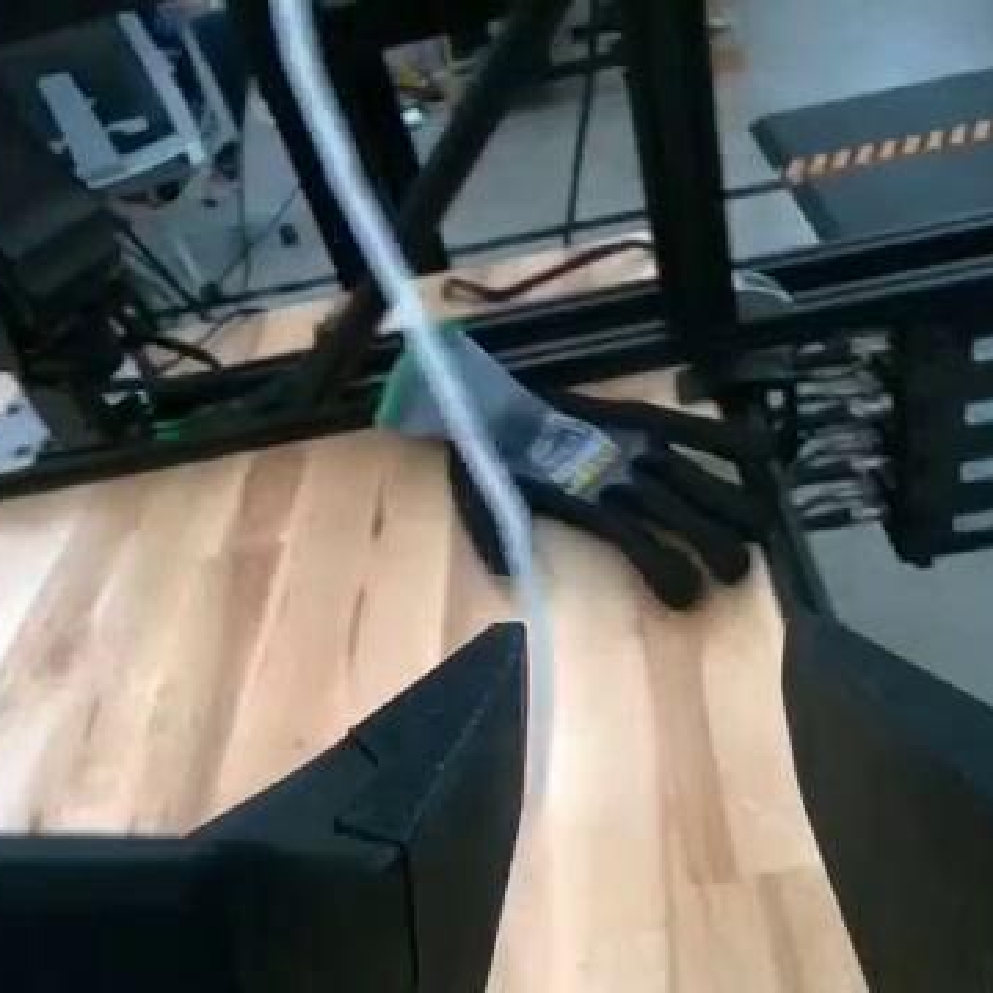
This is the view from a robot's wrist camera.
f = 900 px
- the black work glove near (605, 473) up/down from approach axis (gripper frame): 7 cm down
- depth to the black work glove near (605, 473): 42 cm
